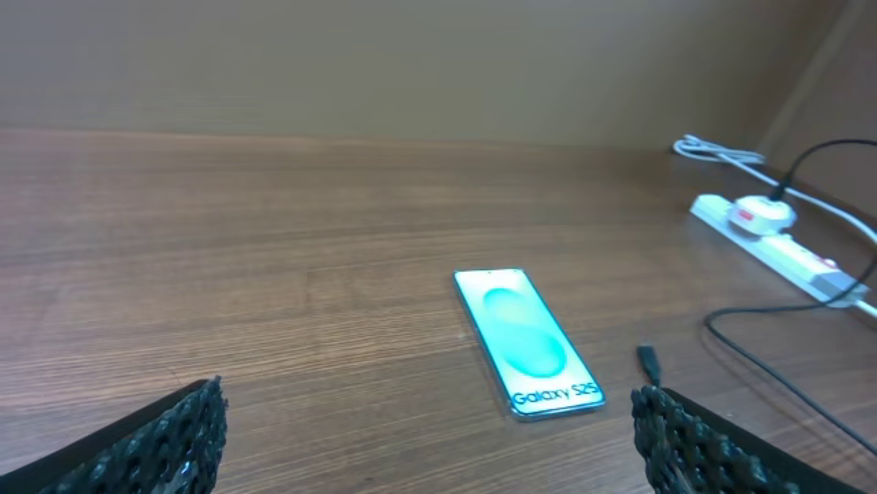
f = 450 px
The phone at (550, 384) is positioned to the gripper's right.
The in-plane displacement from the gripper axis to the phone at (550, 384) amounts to 7.6cm right and 14.4cm down.
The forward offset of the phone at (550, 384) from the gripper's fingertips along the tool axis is 16.0cm.
